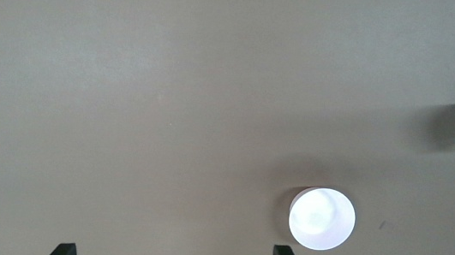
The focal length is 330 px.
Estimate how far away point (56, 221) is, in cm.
66.7
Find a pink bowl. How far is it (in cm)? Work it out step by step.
Location: (321, 217)
Endpoints: (289, 219), (355, 219)
Apparent span = 355 - 289 = 66 px
Actual span ≈ 12.4 cm
Depth = focal length · actual span / apparent span = 330 · 12.4 / 66 = 62.0 cm
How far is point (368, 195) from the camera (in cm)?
63.2
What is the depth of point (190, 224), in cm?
65.7
